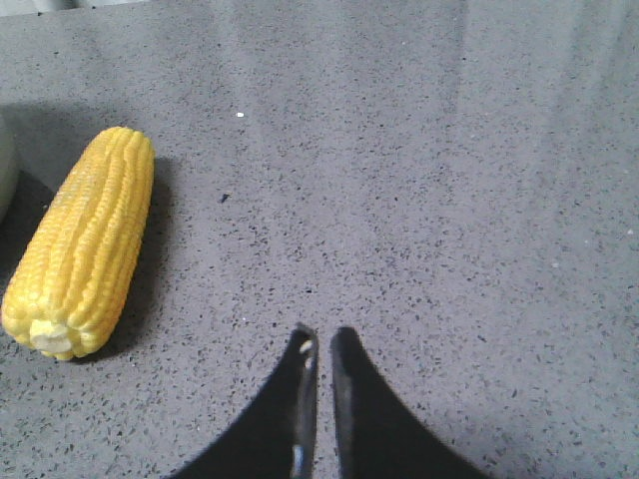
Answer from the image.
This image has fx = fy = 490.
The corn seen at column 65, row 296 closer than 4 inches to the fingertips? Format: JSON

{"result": false}

